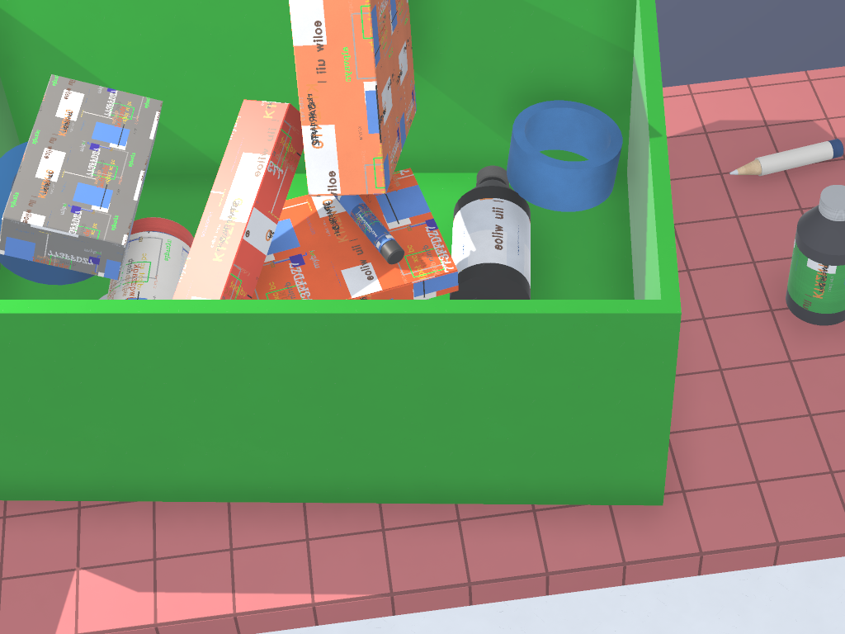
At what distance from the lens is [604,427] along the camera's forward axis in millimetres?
1233

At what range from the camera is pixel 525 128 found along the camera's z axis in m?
1.46

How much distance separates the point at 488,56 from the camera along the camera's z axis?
1470 millimetres

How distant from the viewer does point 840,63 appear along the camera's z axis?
183.4cm

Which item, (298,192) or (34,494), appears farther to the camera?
(298,192)

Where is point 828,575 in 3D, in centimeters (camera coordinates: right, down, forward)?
(54.0, 34.4, 220.1)

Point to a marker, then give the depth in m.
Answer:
(372,228), 1.293 m

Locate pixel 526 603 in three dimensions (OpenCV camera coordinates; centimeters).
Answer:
(13.7, 38.0, 219.4)

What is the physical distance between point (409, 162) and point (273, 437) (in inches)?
15.77

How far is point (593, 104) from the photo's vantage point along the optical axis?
150.4cm

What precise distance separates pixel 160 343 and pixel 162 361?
0.062 feet

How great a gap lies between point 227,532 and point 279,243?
0.23 meters

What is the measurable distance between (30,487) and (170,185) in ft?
1.23

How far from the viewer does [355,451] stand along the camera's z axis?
4.160 ft

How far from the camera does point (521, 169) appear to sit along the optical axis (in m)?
1.44

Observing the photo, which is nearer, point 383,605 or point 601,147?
point 383,605

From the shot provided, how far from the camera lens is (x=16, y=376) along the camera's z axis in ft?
4.00

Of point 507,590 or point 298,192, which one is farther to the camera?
point 298,192
